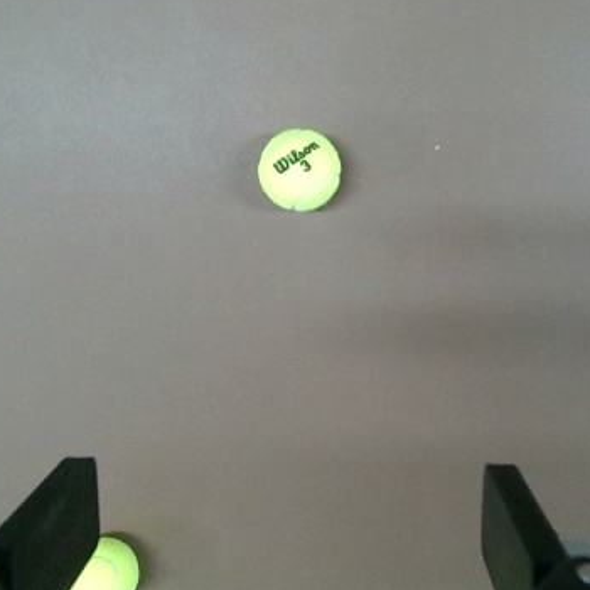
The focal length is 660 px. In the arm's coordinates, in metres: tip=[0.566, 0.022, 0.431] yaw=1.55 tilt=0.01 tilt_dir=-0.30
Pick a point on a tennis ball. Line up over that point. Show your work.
Tennis ball: pixel (299, 162)
Where the gripper would land: (323, 273)
Offset right in the image ≈ -0.016 m
Offset up in the image ≈ 0.099 m
Image right, in the arm's axes = (cos(yaw), sin(yaw)) = (cos(1.55), sin(1.55)) = (0.021, 1.000)
Image up, in the arm's axes = (-sin(yaw), cos(yaw)) = (-1.000, 0.021)
Move = offset right × image right + offset up × image up = -0.016 × (0.021, 1.000) + 0.099 × (-1.000, 0.021) = (-0.099, -0.014) m
Target = tip + move = (0.566, 0.022) + (-0.099, -0.014) = (0.467, 0.008) m
Length of the move = √((-0.099)² + (-0.014)²) = 0.100 m
Already lined up (within 0.02 m)? 0.100 ≥ 0.02, so no
